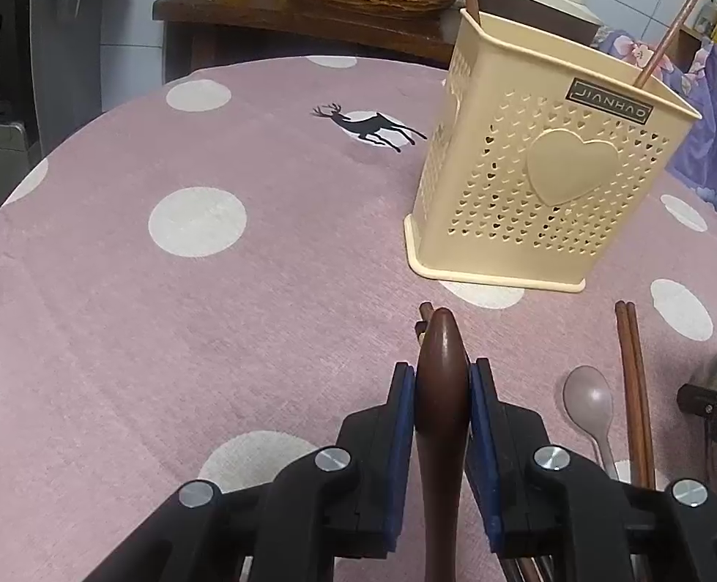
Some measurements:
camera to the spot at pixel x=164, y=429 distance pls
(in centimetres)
19.0
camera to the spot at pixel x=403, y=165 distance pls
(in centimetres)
37.2
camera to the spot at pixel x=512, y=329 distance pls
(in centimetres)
26.4
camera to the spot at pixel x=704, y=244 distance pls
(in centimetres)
38.5
